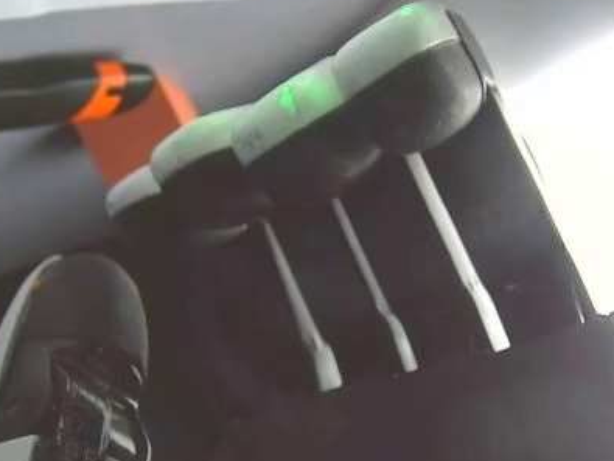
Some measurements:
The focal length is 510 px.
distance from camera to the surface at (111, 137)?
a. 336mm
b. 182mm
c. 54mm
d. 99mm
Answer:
a
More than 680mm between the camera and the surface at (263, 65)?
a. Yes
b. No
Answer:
b
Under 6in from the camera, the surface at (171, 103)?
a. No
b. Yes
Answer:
a
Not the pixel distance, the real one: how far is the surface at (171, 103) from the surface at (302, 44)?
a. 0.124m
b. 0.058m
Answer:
a
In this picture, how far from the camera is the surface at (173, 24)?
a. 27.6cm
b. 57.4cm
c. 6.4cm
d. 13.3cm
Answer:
a
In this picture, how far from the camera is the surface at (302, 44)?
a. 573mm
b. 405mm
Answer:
b
